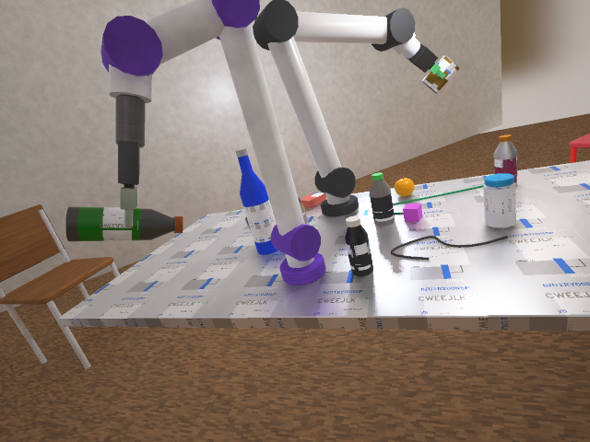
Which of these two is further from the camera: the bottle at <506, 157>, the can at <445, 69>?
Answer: The can.
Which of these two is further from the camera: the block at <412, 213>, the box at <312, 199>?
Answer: The box.
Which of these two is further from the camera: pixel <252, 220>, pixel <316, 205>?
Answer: Pixel <316, 205>.
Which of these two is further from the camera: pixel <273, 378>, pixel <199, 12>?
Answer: Pixel <273, 378>.
